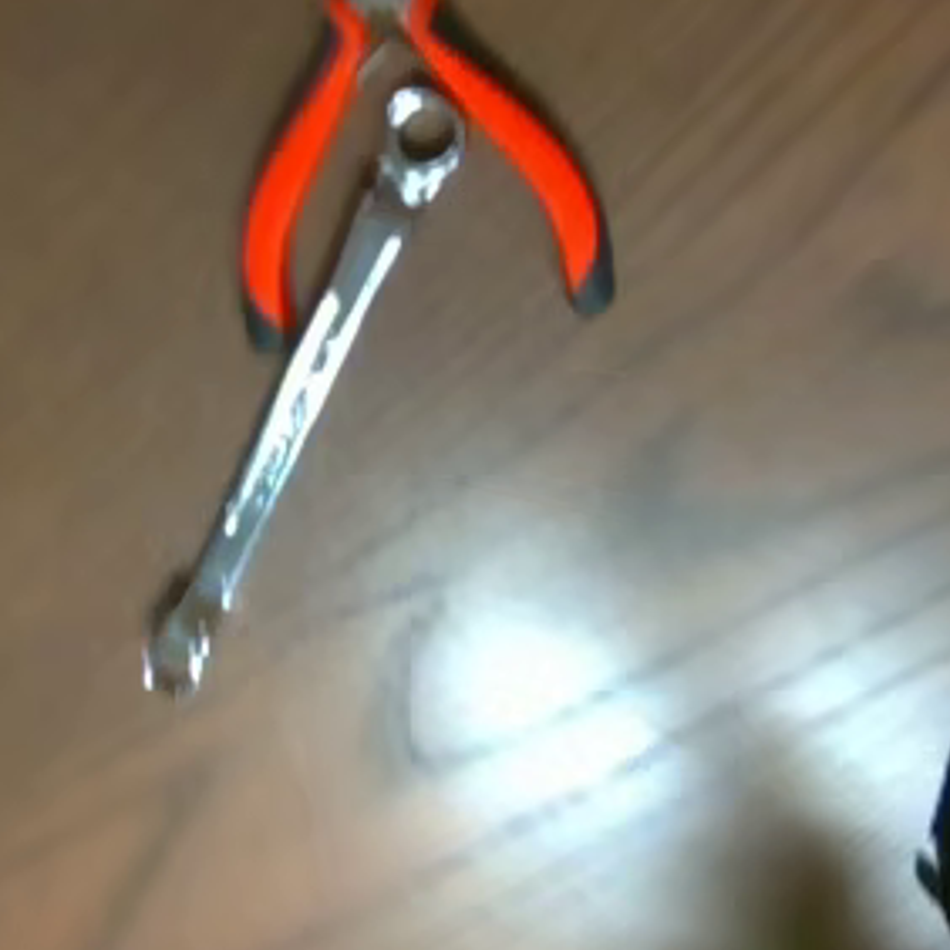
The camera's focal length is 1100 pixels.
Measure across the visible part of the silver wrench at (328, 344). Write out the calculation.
Actual size ≈ 17.2 cm
Edges: (174, 696), (439, 95)
Size in pixels = √((439 − 174)² + (696 − 95)²) = 657 px
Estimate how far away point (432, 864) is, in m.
0.306
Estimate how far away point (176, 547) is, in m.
0.287
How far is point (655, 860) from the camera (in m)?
0.298
